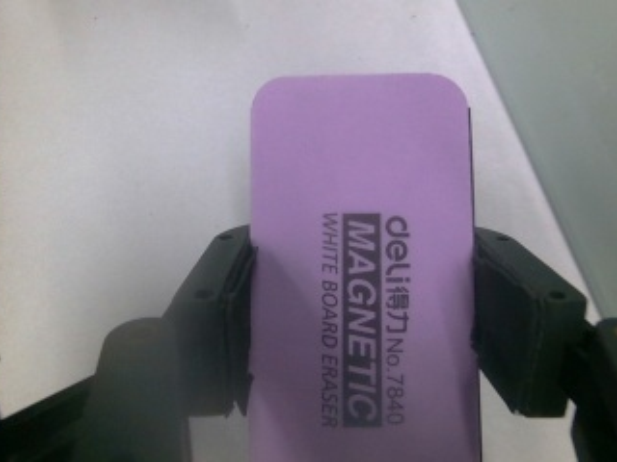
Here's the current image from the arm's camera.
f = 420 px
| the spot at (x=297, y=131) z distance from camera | 88mm |
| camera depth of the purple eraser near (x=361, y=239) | 82mm |
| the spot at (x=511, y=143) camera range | 149mm |
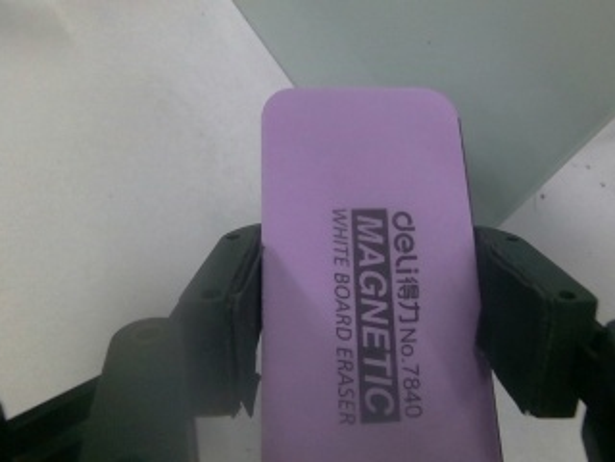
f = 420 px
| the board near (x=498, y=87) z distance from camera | 122mm |
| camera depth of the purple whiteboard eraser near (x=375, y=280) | 81mm |
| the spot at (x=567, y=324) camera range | 63mm |
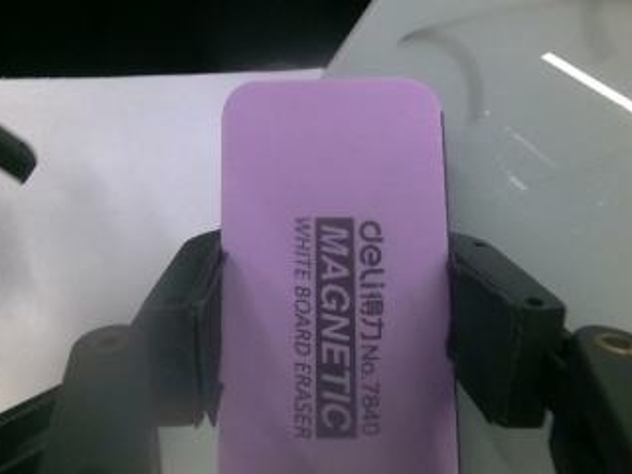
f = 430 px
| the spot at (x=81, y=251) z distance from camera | 265mm |
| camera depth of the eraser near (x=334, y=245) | 83mm |
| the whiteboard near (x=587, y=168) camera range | 96mm |
